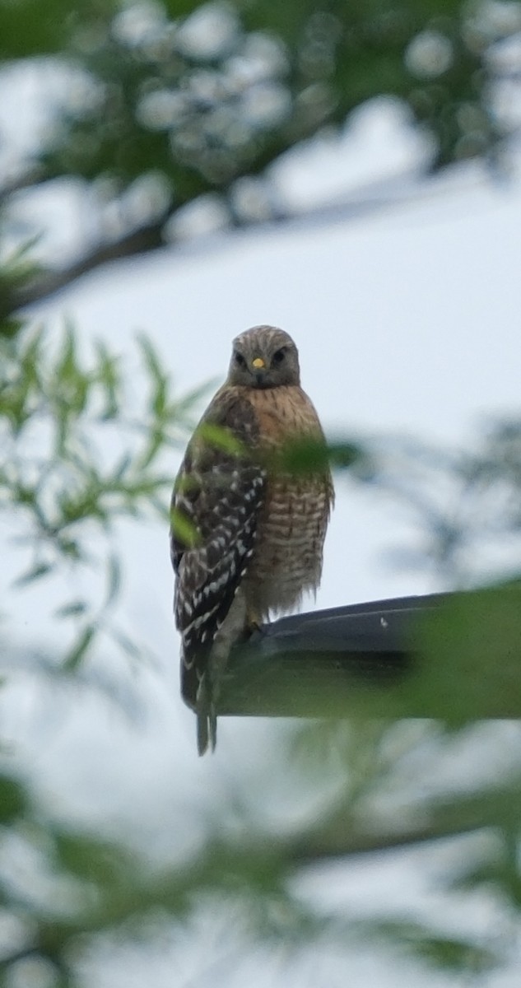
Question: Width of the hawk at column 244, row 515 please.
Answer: Looks like 15 centimetres.

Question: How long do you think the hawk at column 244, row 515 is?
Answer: Roughly 42 centimetres.

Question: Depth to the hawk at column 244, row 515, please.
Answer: That's 200 centimetres.

